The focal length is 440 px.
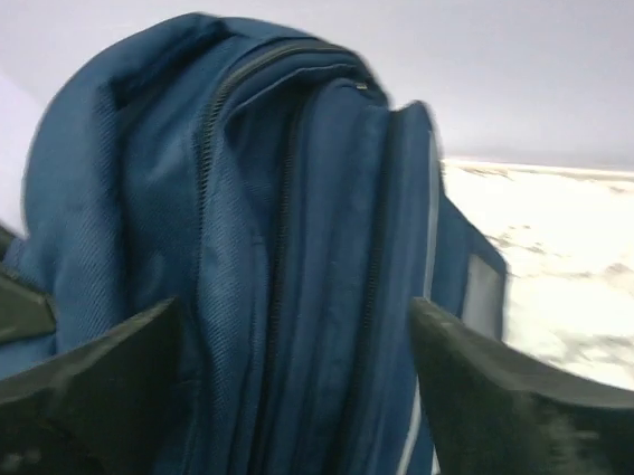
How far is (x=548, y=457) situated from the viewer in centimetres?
5.8

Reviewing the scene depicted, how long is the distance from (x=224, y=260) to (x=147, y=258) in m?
0.027

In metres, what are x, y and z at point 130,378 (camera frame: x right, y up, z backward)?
(-0.044, -0.033, -0.102)

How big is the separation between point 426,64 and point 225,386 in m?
0.464

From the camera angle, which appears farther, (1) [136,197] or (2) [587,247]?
(2) [587,247]

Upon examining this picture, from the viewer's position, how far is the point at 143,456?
10.9 cm

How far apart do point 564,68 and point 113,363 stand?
0.500 metres

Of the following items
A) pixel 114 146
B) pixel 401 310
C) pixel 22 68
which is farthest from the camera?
pixel 22 68

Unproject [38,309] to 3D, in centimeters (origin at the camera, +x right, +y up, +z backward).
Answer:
(-8.6, -2.2, -13.1)

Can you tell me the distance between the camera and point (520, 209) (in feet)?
1.823

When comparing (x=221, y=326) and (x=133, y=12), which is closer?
(x=221, y=326)

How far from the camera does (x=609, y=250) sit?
50.3 centimetres

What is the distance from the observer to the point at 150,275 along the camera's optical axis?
0.426ft

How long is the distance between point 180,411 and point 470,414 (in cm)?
7.9

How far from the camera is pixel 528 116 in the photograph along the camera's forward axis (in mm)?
517

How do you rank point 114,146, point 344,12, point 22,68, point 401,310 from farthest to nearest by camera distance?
point 22,68
point 344,12
point 401,310
point 114,146

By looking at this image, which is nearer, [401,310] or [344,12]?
[401,310]

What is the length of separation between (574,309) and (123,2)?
25.30 inches

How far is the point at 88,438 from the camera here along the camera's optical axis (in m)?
0.083

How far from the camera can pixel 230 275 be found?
0.392ft

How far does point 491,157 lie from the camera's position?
1.963ft

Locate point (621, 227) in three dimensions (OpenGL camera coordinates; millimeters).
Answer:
(354, 12, -511)

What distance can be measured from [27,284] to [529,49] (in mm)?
472
